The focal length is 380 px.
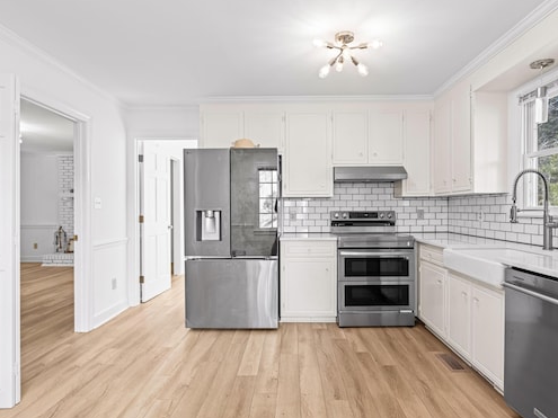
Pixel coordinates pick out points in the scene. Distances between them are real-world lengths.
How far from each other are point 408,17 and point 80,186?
11.0 ft

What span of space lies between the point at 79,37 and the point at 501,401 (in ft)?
12.8

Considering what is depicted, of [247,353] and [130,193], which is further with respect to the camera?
[130,193]

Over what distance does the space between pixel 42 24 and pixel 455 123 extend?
355 centimetres

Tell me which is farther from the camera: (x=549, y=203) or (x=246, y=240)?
(x=246, y=240)

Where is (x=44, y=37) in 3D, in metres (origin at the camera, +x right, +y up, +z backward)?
(-1.77, 1.29, -2.92)

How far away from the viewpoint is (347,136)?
4281 mm

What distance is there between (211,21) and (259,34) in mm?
367

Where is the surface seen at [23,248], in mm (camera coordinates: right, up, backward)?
(-5913, -918, -8913)

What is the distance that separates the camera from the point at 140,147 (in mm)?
4894

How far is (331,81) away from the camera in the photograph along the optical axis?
3791 millimetres

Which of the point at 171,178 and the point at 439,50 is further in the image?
the point at 171,178

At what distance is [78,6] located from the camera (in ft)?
8.02

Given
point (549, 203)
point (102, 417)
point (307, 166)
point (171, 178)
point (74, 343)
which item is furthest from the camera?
point (171, 178)

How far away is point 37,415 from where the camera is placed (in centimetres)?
232

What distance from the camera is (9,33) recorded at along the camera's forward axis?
282 cm

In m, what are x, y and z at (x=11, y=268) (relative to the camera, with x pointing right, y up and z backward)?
(-1.68, -0.38, -2.42)

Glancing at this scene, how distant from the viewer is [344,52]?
2.94 metres

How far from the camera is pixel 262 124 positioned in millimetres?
4315

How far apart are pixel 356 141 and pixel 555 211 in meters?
2.09

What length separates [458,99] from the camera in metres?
3.61

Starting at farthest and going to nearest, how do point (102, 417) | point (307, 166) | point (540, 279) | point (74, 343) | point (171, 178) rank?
point (171, 178) > point (307, 166) > point (74, 343) > point (102, 417) > point (540, 279)

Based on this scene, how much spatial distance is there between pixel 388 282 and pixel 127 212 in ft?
10.5
